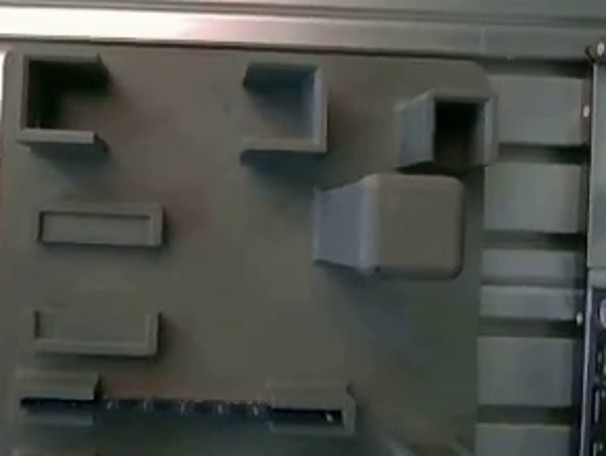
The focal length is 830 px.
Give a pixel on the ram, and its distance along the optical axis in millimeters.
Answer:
(182, 411), 355 millimeters

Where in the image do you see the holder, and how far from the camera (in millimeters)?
(198, 265), 367 millimeters

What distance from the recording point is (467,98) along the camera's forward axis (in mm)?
345

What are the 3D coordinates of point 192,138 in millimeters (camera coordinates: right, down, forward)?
(-50, -40, 367)

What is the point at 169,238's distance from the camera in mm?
365

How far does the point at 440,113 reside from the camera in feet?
1.183

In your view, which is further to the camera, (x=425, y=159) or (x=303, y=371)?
(x=303, y=371)

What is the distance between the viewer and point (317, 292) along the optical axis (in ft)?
1.232

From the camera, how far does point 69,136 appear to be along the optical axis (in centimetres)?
32.1

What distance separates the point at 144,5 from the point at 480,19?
15.4 centimetres

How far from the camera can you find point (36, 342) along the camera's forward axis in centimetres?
34.6

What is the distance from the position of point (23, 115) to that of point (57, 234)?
5.6 centimetres

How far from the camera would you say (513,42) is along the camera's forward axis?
394 millimetres

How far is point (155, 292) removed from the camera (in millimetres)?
364

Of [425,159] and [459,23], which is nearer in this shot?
[425,159]

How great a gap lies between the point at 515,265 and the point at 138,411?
18.3 centimetres

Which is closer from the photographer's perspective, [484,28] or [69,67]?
[69,67]

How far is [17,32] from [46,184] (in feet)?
0.237

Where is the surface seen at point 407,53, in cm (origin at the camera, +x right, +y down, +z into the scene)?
(4.7, -8.0, 38.8)
